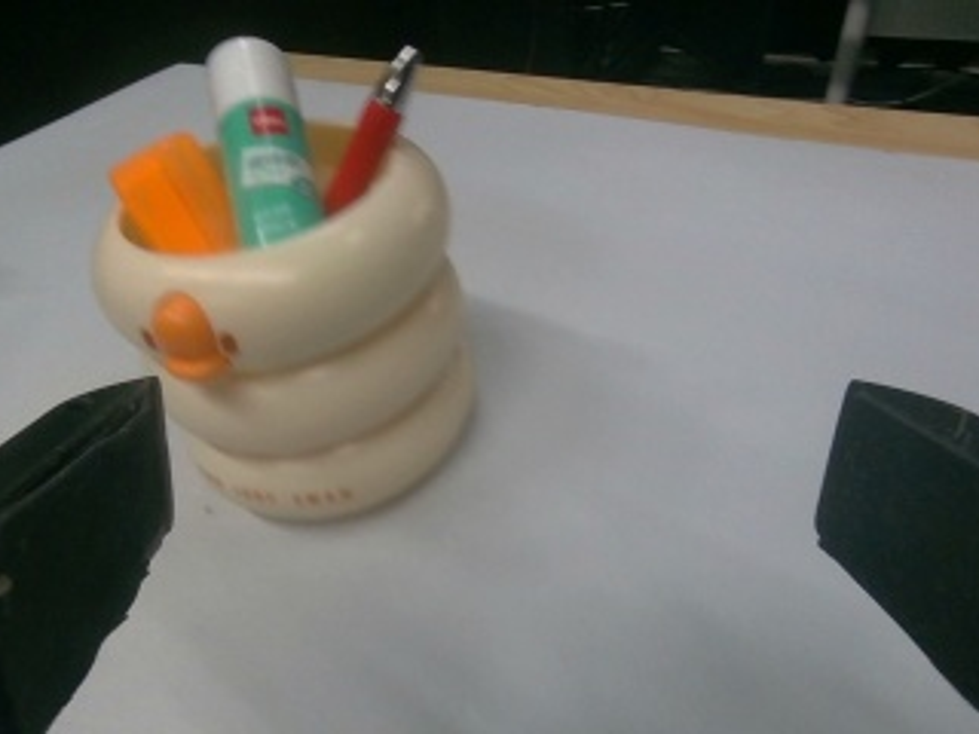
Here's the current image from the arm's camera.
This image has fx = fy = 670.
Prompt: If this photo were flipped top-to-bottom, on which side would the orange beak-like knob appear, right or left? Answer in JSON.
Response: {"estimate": "left"}

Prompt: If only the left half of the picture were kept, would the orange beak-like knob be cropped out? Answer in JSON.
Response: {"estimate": "no"}

